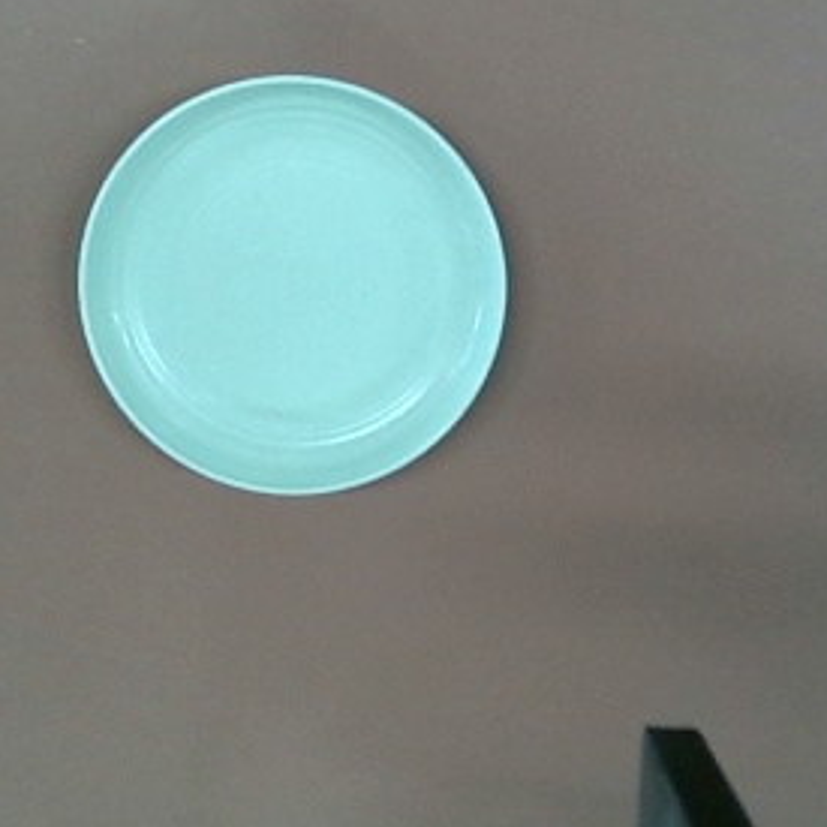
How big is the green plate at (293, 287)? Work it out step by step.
Physical size: about 20.1 cm
Edges: (79, 285), (509, 285)
Size in pixels = 509 - 79 = 430 px
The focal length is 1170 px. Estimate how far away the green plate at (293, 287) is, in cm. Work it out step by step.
Depth = focal length * physical size / size in pixels = 1170 * 20.1 / 430 = 54.7 cm
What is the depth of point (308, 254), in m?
0.559
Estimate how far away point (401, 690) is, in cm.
61.5
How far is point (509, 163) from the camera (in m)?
0.555
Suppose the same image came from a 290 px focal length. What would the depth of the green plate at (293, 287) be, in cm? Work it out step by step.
Depth = focal length * physical size / size in pixels = 290 * 20.1 / 430 = 13.6 cm
